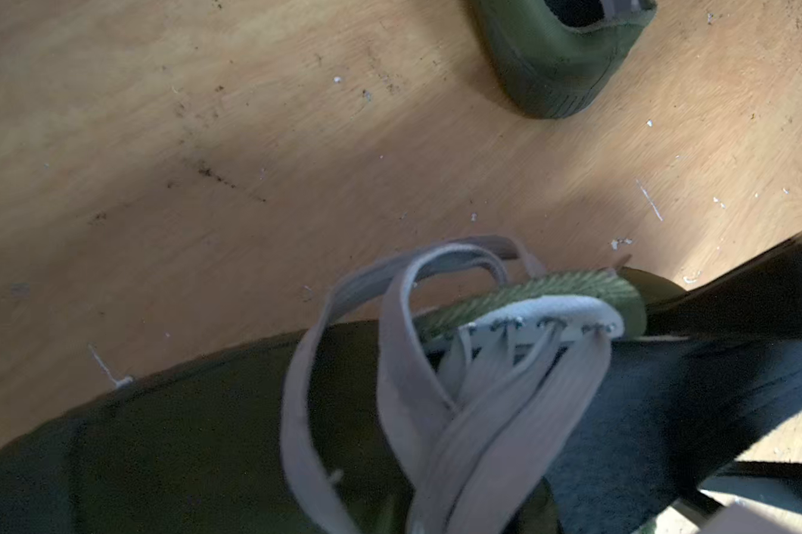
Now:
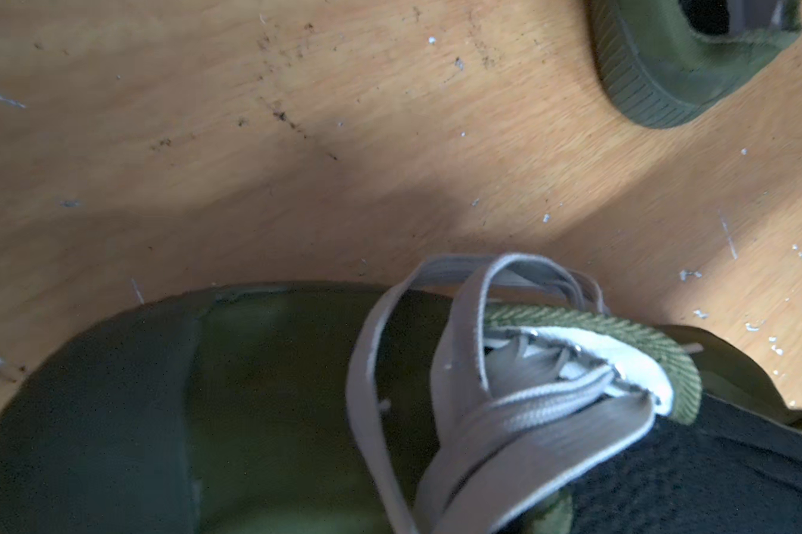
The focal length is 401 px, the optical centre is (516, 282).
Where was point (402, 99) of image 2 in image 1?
[318, 136]
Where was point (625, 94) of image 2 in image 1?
[522, 93]
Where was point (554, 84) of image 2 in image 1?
[459, 97]
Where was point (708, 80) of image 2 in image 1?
[586, 65]
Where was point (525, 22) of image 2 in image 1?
[421, 48]
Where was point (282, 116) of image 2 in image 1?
[207, 172]
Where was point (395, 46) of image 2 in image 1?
[304, 90]
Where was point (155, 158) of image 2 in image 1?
[93, 232]
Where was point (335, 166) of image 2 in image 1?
[265, 208]
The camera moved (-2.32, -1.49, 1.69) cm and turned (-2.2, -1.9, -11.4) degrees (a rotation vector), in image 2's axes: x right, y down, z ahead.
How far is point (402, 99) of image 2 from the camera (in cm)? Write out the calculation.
Match in image 1: (318, 136)
Lens distortion: small, but non-square pixels can throw off triangulation
Depth by eye ≈ 17.5 cm
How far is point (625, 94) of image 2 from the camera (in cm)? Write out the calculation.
Match in image 1: (522, 93)
Lens distortion: small, but non-square pixels can throw off triangulation
Depth by eye ≈ 19.5 cm
